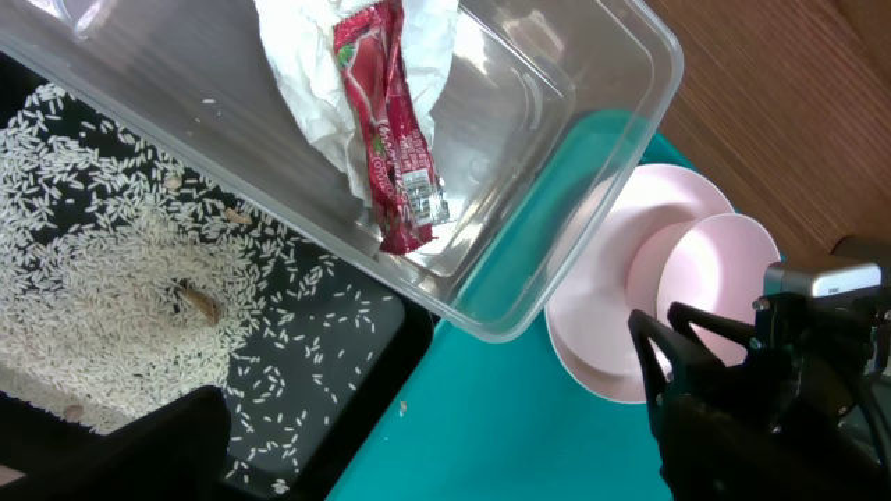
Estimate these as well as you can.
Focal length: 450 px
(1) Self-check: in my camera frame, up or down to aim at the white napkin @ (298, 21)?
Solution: up
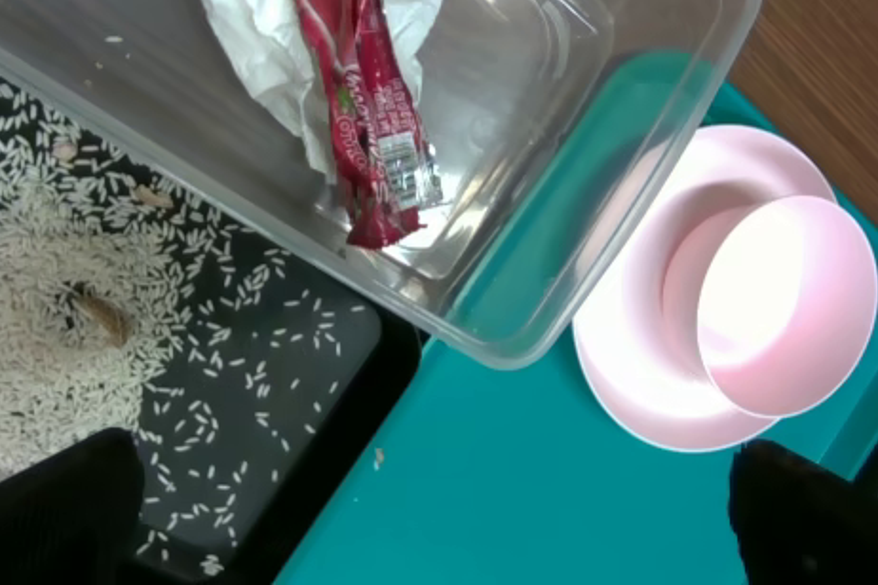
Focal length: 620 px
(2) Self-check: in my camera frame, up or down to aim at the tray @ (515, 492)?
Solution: down
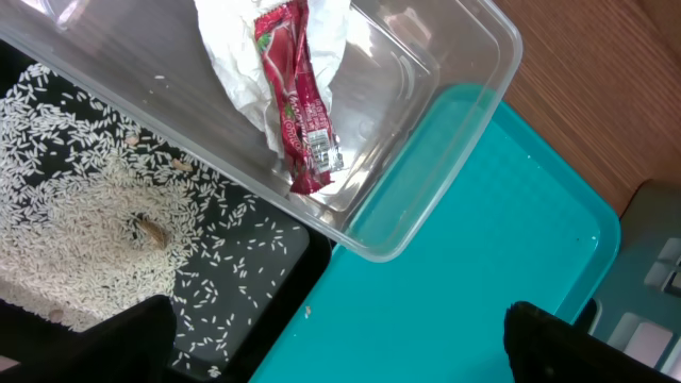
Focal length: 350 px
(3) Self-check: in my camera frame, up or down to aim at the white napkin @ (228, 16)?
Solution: up
